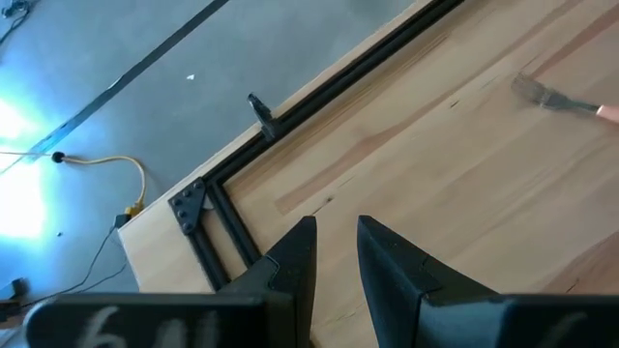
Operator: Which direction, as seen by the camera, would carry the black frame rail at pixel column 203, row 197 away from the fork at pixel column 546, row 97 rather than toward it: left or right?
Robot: Left
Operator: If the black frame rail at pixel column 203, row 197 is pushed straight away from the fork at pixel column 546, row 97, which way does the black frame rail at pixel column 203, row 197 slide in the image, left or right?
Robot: Left
